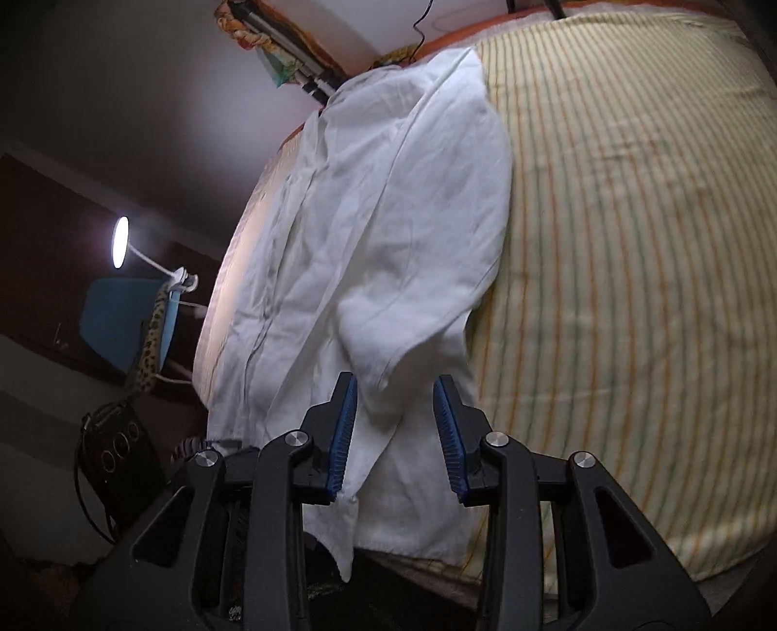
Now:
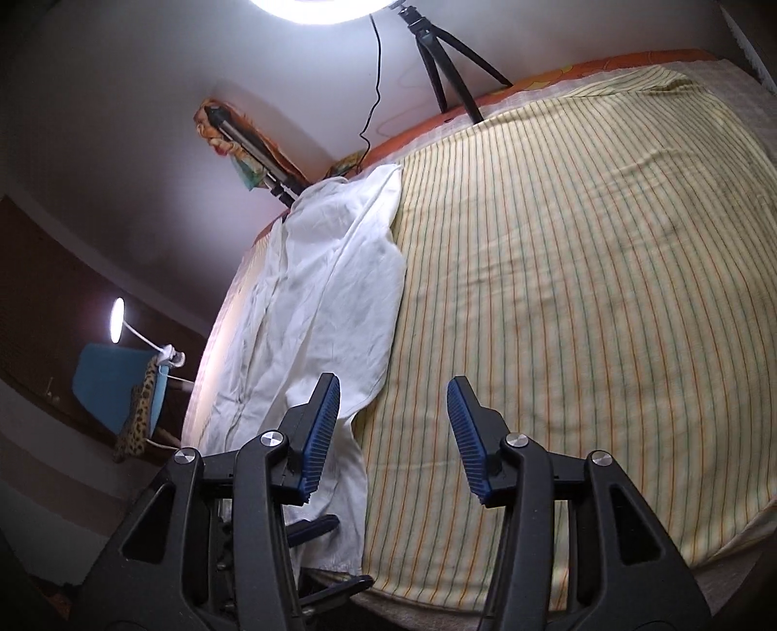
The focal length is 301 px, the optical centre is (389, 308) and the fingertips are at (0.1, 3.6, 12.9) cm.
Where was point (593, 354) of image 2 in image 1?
[758, 259]
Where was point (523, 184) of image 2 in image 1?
[637, 75]
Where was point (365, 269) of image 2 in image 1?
[460, 130]
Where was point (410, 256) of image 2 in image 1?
[512, 127]
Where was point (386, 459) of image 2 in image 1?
[513, 387]
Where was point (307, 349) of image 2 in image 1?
[370, 234]
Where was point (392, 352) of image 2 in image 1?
[509, 234]
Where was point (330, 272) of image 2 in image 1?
[400, 143]
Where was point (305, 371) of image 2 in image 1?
[367, 263]
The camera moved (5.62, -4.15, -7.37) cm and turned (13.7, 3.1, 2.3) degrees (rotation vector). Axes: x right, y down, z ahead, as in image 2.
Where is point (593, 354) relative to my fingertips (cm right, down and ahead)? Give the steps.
Same point in image 1: (758, 259)
Lens distortion: too large to triangulate
Depth ≈ 14.0 cm
Right of the camera ≈ 11.6 cm
Down from the camera ≈ 2.6 cm
From the fingertips = (right, down, depth) − fingertips = (11.6, 2.6, 14.0) − (0.1, 3.6, 12.9) = (11.5, -1.0, 1.1) cm
Is that point where the fingertips would close? no
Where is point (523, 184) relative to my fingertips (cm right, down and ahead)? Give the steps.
Same point in image 1: (637, 75)
Lens distortion: too large to triangulate
Depth ≈ 23.4 cm
Right of the camera ≈ 12.0 cm
Down from the camera ≈ -11.2 cm
From the fingertips = (right, down, depth) − fingertips = (12.0, -11.2, 23.4) − (0.1, 3.6, 12.9) = (11.9, -14.8, 10.5) cm
Is that point where the fingertips would close? no
